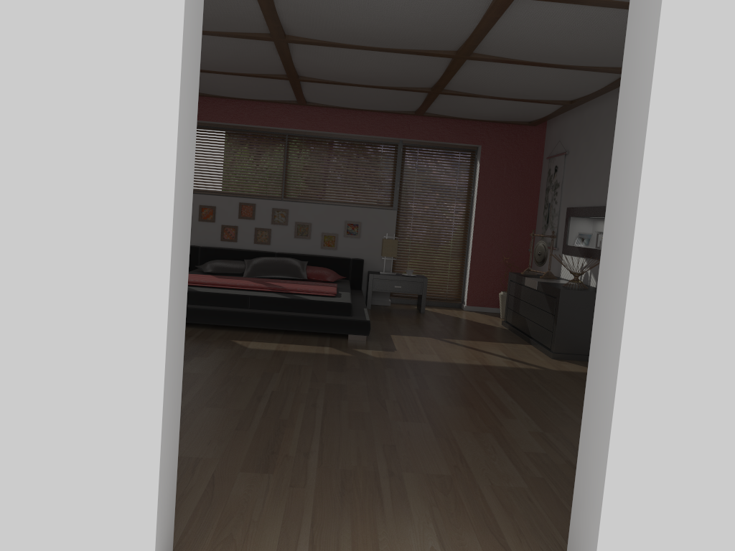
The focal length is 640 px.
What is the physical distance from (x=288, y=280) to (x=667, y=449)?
17.2 feet

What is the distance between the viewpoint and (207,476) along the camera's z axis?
2.53 meters

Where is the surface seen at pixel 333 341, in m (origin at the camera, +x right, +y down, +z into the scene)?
(-0.29, 0.57, 5.48)

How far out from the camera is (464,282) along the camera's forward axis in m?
8.36

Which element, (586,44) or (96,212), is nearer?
(96,212)

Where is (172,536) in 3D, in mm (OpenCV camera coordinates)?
(-581, 778, 1899)

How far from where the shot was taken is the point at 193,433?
2997 millimetres

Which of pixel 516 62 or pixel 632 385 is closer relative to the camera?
pixel 632 385

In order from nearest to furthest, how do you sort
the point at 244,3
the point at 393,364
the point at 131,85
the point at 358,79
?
the point at 131,85
the point at 244,3
the point at 393,364
the point at 358,79

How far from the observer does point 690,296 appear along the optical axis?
1.70 m

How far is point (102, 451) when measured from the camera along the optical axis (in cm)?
168

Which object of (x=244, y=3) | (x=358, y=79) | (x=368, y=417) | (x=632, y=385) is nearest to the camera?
(x=632, y=385)

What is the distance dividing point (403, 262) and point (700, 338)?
260 inches

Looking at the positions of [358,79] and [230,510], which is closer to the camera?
[230,510]

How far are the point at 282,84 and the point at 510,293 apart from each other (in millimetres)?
3303

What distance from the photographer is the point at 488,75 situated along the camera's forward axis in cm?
535

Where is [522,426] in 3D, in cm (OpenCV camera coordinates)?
(86, 84, 352)

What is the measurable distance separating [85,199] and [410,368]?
3.37 metres

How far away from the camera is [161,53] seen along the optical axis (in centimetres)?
159

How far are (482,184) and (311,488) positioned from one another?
6.12 metres

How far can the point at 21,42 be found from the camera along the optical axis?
157 centimetres

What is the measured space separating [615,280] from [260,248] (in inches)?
255

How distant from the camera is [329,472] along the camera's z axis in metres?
2.68
